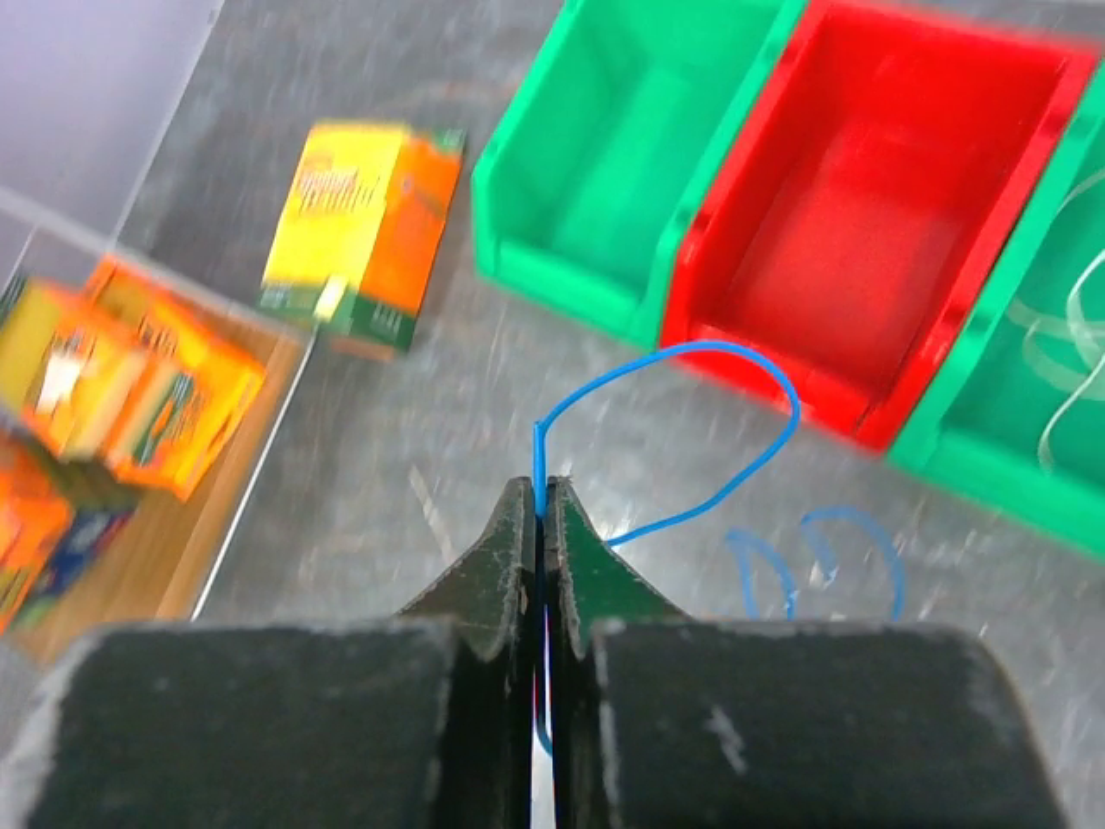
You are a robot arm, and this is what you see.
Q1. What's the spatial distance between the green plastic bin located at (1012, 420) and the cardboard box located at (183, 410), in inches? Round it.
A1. 19

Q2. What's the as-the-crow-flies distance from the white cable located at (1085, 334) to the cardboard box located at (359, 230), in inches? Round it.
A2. 15

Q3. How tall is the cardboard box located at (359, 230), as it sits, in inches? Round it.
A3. 3

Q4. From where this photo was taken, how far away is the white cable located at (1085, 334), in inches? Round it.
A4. 12

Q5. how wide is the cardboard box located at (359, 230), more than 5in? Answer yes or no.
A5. no

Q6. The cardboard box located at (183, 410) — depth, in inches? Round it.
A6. 17

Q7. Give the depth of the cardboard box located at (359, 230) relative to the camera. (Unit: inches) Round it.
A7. 15

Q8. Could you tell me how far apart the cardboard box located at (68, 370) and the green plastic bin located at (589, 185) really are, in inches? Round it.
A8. 13

